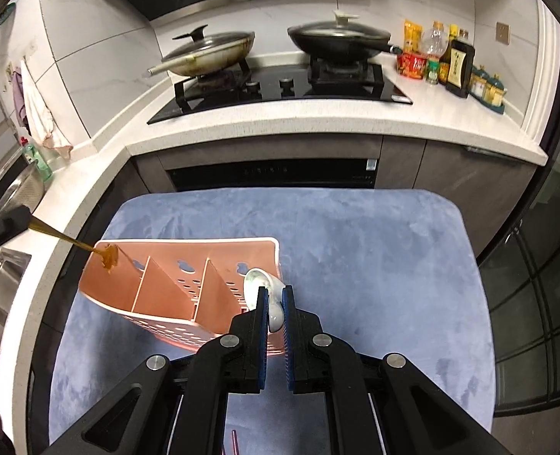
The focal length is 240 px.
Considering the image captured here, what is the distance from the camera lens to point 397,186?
602 millimetres

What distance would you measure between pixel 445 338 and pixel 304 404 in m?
0.189

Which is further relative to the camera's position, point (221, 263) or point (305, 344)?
point (221, 263)

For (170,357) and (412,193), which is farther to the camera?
(412,193)

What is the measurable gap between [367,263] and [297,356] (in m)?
0.253

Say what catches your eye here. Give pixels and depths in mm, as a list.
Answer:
- brown spoon (107,255): 190 mm
- white spoon (255,278): 130 mm

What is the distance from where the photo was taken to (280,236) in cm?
34.5

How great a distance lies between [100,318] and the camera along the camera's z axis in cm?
28.6

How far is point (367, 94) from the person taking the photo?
0.525 meters

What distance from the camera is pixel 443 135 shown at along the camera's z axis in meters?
0.437

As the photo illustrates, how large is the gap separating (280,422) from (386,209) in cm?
33.4

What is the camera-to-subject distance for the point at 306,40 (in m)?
0.516

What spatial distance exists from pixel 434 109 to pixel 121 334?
2.726ft

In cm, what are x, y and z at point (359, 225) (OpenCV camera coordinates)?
(11.7, -0.3, 34.0)

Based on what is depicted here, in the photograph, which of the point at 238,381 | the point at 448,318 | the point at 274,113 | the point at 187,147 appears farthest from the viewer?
the point at 187,147

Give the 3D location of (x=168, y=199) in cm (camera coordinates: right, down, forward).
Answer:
(-22.0, -5.6, 43.4)

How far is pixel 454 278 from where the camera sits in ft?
0.868

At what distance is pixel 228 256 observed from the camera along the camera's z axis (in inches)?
7.28
